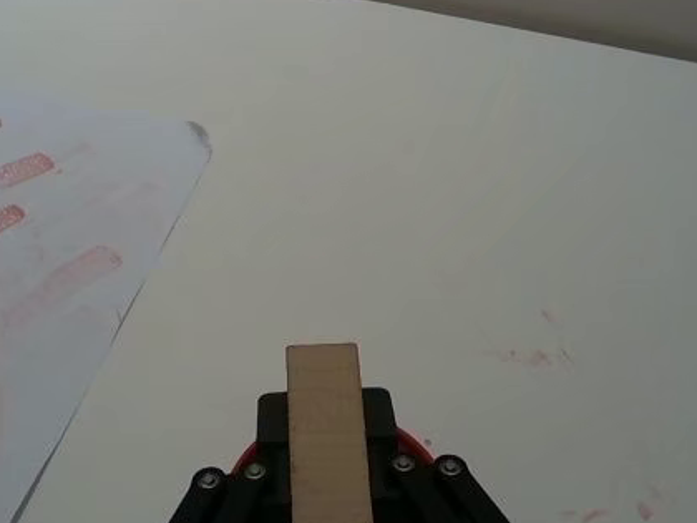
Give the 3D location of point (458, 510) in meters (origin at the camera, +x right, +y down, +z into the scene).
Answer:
(0.022, 0.051, 0.136)

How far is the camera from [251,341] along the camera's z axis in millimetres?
212

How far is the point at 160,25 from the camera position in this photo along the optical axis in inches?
11.31

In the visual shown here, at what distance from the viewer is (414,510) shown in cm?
13.5

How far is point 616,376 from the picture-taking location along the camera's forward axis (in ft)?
0.727

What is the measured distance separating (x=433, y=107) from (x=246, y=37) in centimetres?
9.0

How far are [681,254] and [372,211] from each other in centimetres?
11.7

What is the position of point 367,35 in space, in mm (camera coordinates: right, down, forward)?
(9, -104, 298)

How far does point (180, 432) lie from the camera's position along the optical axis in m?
0.192

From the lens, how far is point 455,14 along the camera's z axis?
331mm

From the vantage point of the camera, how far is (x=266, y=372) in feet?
0.677

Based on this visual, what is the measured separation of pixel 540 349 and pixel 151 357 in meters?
0.128

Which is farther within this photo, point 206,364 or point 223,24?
point 223,24

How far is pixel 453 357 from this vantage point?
21.8cm

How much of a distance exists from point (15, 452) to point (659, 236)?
23.4cm

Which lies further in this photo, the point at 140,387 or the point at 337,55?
the point at 337,55

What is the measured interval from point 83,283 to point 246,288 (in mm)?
55

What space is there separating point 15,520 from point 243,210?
122mm

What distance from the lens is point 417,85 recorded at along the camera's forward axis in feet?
0.930

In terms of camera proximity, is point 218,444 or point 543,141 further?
point 543,141

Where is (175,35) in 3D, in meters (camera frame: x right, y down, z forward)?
(-0.078, -0.101, 0.285)
